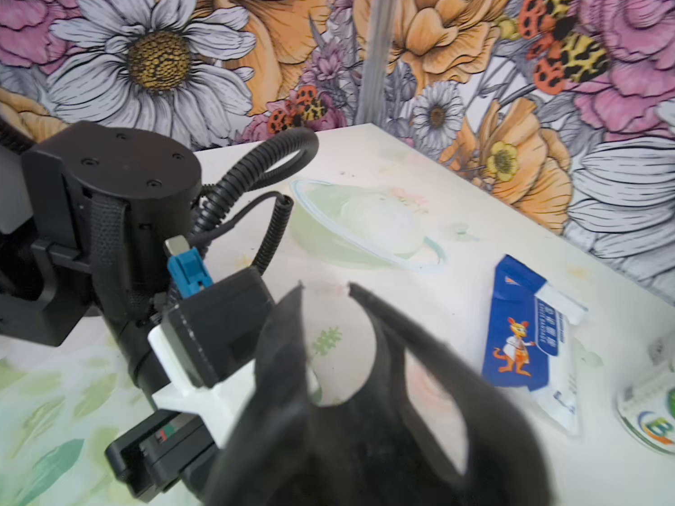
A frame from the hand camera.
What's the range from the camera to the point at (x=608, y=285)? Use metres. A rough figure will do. 0.39
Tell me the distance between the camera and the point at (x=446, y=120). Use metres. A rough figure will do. 0.61
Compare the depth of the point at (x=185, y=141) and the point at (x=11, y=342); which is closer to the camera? point at (x=11, y=342)
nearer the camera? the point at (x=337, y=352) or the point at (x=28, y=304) point at (x=28, y=304)
